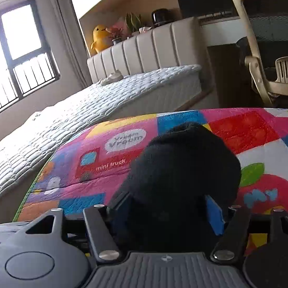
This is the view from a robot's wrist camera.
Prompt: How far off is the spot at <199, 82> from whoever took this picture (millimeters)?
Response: approx. 1170 mm

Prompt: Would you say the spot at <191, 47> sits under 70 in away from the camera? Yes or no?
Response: yes

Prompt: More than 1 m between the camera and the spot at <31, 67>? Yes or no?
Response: yes

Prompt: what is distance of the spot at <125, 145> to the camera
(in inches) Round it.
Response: approx. 14 in

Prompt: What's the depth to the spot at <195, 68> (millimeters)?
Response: approx. 1089 mm

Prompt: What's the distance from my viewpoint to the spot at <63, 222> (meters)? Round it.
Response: approx. 0.08 m

